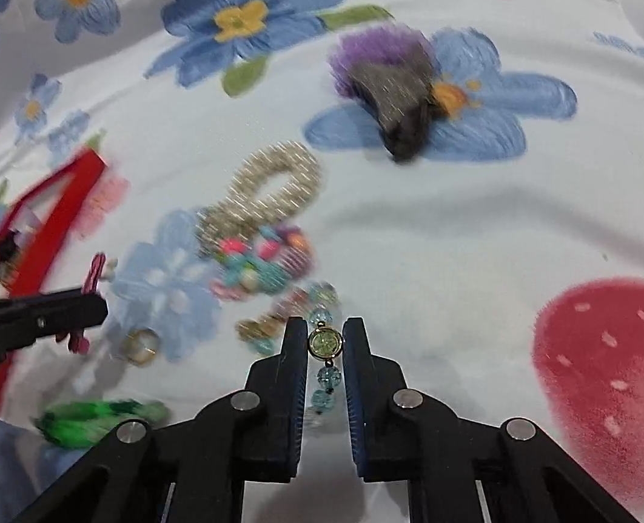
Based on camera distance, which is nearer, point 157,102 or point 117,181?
point 117,181

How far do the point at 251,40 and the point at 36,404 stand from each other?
417mm

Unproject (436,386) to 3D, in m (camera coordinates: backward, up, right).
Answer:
(-0.127, -0.046, 0.041)

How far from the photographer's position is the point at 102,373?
0.188 m

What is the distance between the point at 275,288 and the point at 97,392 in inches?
4.91

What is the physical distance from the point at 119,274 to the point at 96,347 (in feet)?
0.183

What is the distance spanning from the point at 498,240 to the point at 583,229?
0.141 ft

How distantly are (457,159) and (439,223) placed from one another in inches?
1.70

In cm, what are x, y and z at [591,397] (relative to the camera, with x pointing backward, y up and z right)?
(-9.9, -4.9, 9.3)

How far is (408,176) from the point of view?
0.625 ft

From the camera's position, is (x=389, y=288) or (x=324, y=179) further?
(x=324, y=179)

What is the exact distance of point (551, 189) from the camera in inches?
6.08

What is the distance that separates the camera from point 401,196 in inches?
7.26

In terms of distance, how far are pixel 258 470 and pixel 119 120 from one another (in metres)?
0.444

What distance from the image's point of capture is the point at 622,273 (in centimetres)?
12.2

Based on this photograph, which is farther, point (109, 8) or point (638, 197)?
point (109, 8)

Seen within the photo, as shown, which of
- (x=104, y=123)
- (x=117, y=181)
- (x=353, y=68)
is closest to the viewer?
(x=353, y=68)

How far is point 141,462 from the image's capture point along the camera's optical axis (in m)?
0.060

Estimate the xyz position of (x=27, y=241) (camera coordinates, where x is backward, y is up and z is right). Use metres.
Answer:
(-0.314, 0.014, -0.320)

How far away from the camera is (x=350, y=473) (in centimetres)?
11.8

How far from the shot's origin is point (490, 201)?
16.4cm

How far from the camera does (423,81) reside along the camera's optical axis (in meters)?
0.191

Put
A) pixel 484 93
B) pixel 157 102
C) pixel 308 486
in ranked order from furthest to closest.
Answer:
pixel 157 102
pixel 484 93
pixel 308 486
